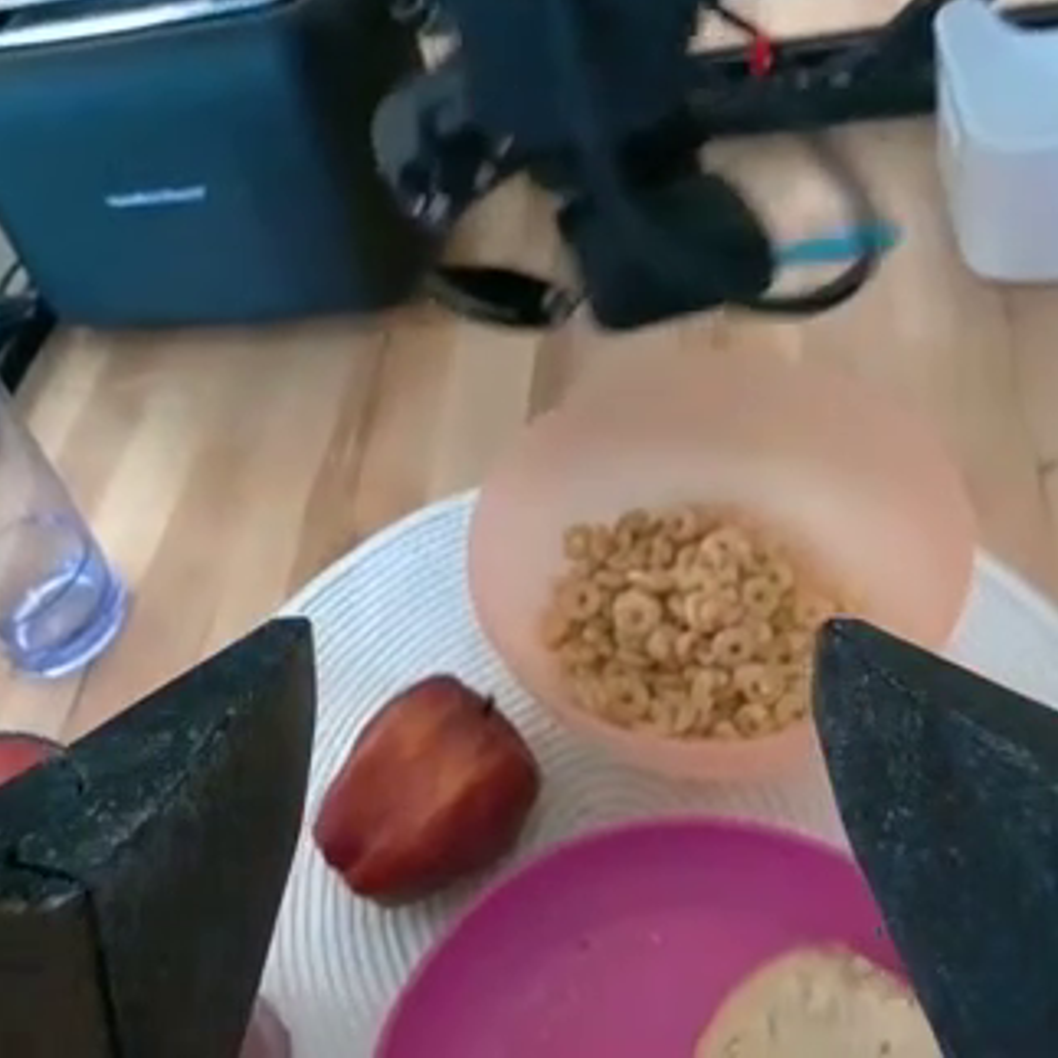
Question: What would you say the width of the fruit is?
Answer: around 0.074 metres

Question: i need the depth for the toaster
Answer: around 0.502 metres

